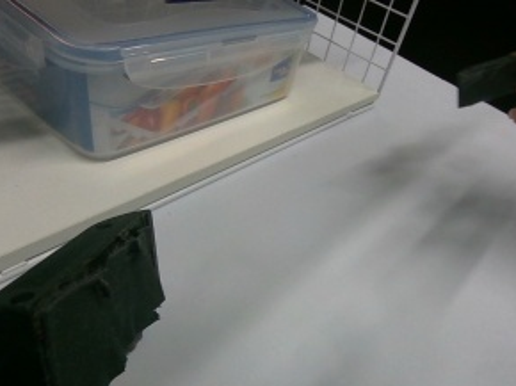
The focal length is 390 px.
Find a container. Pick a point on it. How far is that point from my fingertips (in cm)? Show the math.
Where the fingertips would meet: at (342, 239), depth ≈ 11.4 cm
Container: at (136, 61), depth ≈ 19.0 cm
Forward = object depth − fingertip depth = 19.0 − 11.4 = 7.6 cm
Right of the fingertips ≈ -9.5 cm
Down from the fingertips ≈ -8.3 cm
Total distance = √(forward² + right² + down²) = √(7.6² + (-9.5)² + (-8.3)²) = 14.7 cm
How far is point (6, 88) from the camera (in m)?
0.235
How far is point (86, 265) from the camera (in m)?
0.066
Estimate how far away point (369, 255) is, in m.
0.243
